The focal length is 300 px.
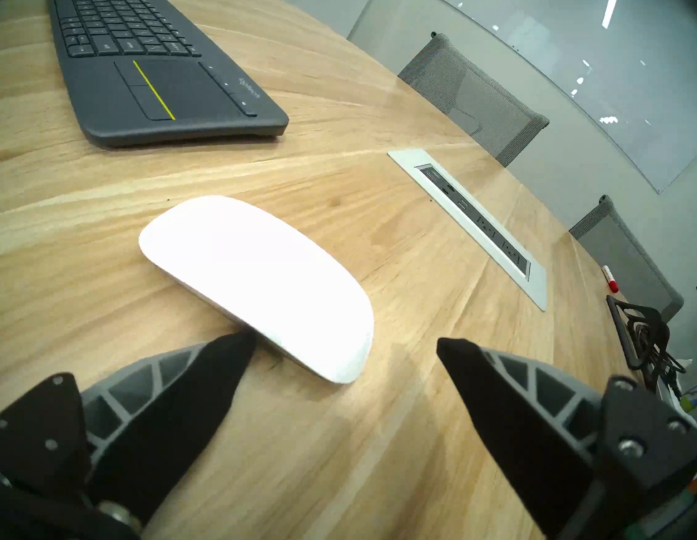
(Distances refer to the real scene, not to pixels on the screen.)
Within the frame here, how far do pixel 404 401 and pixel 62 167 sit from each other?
0.198 meters

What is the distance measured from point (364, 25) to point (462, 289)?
3167 mm

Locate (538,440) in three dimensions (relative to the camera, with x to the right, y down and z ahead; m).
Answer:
(0.044, 0.039, 0.062)

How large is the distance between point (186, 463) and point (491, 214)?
444 mm

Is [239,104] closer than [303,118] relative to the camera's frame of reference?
Yes

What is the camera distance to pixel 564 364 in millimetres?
262

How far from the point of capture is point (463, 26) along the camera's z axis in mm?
2064

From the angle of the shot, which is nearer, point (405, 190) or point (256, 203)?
point (256, 203)

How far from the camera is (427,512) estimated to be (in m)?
0.112

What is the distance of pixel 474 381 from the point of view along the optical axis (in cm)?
8.9

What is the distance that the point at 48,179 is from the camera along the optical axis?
10.7 centimetres

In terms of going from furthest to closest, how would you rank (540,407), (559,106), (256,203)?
(559,106), (256,203), (540,407)

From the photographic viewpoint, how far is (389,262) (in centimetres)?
20.6

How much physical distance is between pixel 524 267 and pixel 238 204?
347mm

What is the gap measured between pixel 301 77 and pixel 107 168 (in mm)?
311

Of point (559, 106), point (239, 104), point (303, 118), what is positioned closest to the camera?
point (239, 104)

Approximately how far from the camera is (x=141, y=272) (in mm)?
111

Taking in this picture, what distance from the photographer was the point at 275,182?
0.638 ft

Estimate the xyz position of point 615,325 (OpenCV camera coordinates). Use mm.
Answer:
(482, 103, 478)

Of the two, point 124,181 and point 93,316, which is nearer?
point 93,316

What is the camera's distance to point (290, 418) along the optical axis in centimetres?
10.9

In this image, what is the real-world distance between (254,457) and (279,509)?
0.062 feet

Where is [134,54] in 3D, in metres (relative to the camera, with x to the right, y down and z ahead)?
(-0.152, -0.152, 0.173)
